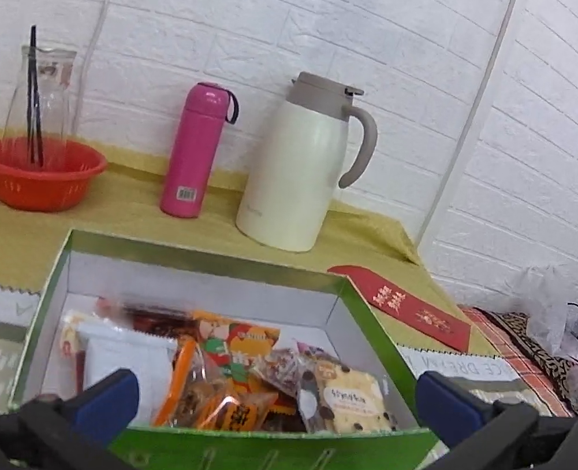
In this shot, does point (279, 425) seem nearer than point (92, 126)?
Yes

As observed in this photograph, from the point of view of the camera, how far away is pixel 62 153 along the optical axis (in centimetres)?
51.7

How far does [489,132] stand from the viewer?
0.771 meters

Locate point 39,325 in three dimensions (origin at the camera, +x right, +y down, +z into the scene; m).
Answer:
(-0.161, 0.055, 0.239)

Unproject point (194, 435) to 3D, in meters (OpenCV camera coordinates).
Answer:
(-0.048, 0.101, 0.198)

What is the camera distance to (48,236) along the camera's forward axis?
1.453 feet

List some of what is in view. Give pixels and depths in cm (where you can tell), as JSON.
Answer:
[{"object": "cream thermos jug", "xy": [305, 162], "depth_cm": 59.9}, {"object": "red basket", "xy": [41, 171]}, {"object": "orange packet", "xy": [235, 413], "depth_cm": 23.4}, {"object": "pink flask", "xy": [193, 150], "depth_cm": 59.3}, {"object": "white packet", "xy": [129, 353], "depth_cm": 27.4}, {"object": "green snack box", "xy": [269, 452], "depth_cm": 22.0}]

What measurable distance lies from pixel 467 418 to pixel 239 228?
0.570 m

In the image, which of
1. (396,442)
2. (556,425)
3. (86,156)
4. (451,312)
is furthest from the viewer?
(451,312)

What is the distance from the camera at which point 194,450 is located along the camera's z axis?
20.4cm

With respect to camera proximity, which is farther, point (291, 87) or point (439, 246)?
point (439, 246)

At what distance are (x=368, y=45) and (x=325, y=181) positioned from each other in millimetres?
255

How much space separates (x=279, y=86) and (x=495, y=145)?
451 millimetres

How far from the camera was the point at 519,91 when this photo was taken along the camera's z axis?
74.6 cm

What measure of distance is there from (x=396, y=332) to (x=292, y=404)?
27.4cm

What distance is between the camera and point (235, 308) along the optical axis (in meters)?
0.416

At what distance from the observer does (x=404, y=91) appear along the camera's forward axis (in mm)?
705

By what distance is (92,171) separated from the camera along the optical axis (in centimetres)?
50.6
